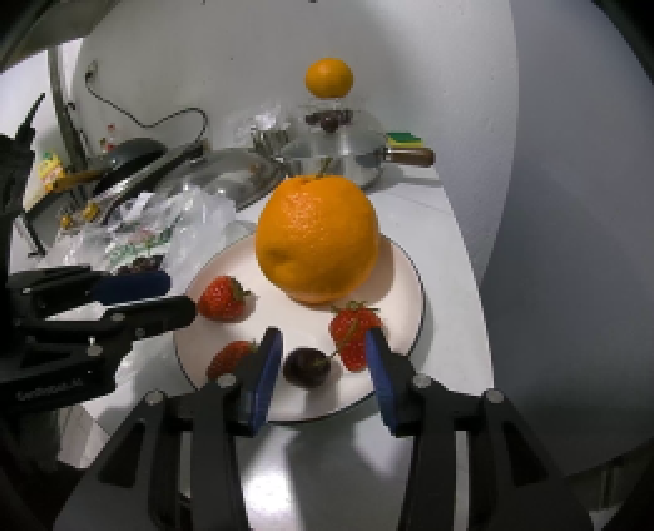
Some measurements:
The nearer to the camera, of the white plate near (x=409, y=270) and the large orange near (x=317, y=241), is the large orange.
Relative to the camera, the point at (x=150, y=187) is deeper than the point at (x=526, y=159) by 6.8 inches.
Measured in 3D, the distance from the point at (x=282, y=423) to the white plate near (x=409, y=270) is 5.2 inches.
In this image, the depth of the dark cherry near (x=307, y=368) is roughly 4.7 inches.
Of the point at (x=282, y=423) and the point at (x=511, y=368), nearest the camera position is the point at (x=282, y=423).
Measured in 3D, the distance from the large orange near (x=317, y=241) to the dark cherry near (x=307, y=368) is 2.8 inches.
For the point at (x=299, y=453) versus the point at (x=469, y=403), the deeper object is the point at (x=299, y=453).
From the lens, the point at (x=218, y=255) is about 8.7 inches away.
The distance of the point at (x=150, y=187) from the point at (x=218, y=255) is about 16.3 inches.
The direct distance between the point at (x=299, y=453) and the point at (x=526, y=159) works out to 18.8 inches.
